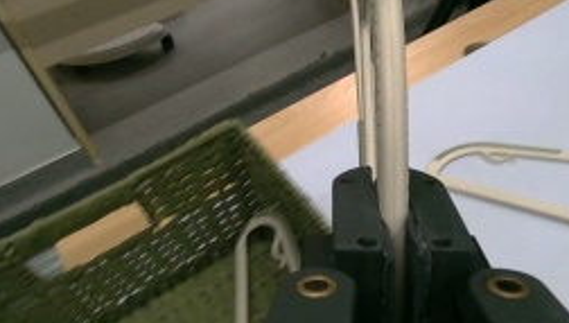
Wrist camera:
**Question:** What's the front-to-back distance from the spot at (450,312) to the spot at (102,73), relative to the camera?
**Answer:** Approx. 188.3 cm

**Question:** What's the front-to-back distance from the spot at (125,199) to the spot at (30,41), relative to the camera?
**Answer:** Approx. 99.7 cm

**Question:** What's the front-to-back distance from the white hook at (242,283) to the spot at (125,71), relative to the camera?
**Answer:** Approx. 154.7 cm

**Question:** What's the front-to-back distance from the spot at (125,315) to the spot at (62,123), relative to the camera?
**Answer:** Approx. 106.2 cm

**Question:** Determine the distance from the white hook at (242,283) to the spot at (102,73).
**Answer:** Approx. 174.1 cm

